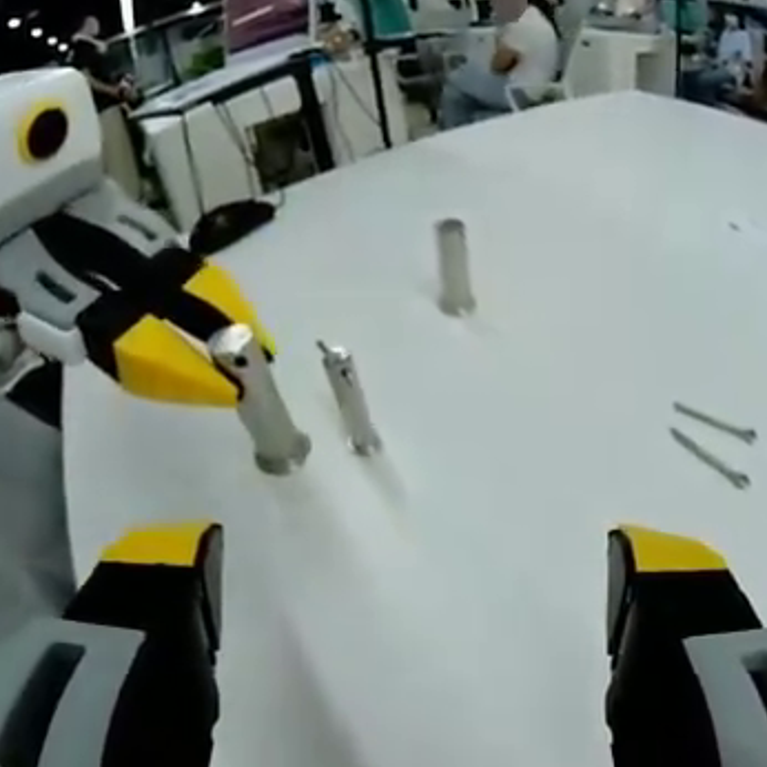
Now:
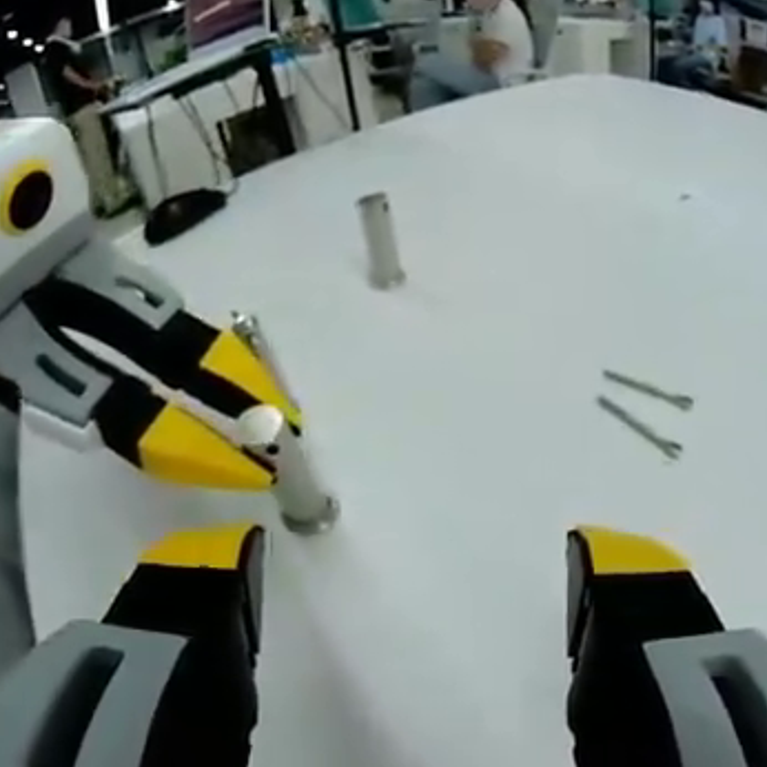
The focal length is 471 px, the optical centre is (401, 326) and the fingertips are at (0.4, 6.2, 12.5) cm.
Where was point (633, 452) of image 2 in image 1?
[704, 483]
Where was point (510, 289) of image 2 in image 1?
[579, 319]
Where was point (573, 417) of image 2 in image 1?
[644, 449]
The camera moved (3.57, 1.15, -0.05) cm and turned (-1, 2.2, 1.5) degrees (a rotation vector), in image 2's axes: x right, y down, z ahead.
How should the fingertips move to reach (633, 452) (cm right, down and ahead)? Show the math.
Same point in image 1: (704, 483)
Lens distortion: too large to triangulate
Depth by eye ≈ 19.5 cm
Right of the camera ≈ 10.8 cm
Down from the camera ≈ 5.9 cm
From the fingertips = (right, down, depth) − fingertips = (10.8, 5.9, 19.5) − (0.4, 6.2, 12.5) = (10.4, -0.3, 7.0) cm
Between the fingers? no
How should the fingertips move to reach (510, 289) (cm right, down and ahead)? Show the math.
Same point in image 1: (579, 319)
Lens distortion: too large to triangulate
Depth by eye ≈ 30.7 cm
Right of the camera ≈ 7.3 cm
Down from the camera ≈ -2.5 cm
From the fingertips = (right, down, depth) − fingertips = (7.3, -2.5, 30.7) − (0.4, 6.2, 12.5) = (6.9, -8.7, 18.2) cm
Between the fingers? no
